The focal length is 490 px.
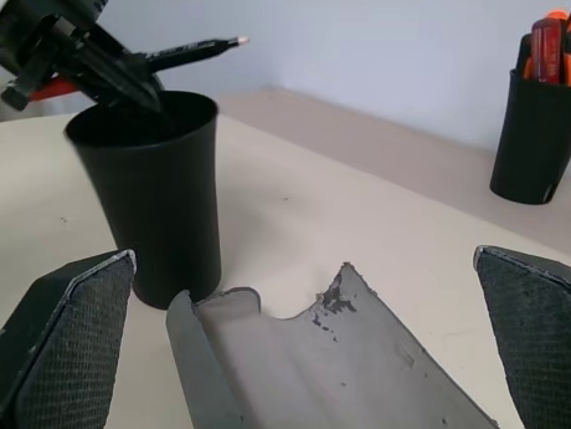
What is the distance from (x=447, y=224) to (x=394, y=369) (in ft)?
0.72

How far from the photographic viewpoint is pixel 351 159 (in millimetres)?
552

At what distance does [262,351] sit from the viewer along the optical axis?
0.854 ft

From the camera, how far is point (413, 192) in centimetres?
48.4

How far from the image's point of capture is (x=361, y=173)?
518mm

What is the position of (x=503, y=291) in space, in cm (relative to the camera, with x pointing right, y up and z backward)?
(4.0, -1.4, -9.2)

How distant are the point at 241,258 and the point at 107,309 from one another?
27.1cm

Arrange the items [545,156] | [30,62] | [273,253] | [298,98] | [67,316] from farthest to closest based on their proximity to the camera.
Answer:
[298,98]
[545,156]
[273,253]
[30,62]
[67,316]

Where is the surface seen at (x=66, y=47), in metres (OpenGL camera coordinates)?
(-0.108, 0.083, -0.239)

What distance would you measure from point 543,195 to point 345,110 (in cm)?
33.0

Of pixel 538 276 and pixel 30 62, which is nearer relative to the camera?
pixel 538 276

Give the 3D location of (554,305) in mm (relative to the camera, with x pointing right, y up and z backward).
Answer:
(41, -14, -77)

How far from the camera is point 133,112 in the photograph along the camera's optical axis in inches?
11.45

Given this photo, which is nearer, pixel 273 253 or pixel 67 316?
pixel 67 316

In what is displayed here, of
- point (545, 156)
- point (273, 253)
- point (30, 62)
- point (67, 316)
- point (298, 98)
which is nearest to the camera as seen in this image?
point (67, 316)

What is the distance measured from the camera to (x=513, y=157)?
0.48 metres

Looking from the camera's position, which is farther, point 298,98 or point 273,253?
point 298,98

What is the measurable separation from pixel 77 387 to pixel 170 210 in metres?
0.20

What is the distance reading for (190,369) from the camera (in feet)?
0.73

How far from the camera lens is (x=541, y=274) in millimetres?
81

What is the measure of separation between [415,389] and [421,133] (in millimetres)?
483

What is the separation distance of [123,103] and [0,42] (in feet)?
0.22

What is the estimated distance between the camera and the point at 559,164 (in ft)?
1.53
